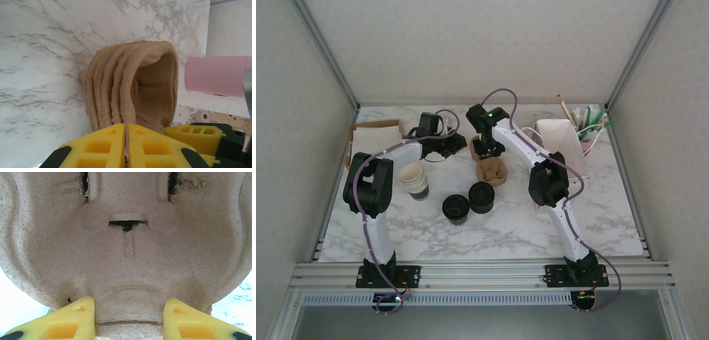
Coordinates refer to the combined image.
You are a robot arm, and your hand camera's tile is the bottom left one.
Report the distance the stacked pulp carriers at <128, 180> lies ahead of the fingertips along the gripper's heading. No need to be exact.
around 4 cm
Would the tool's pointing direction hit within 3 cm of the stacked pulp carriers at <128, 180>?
no
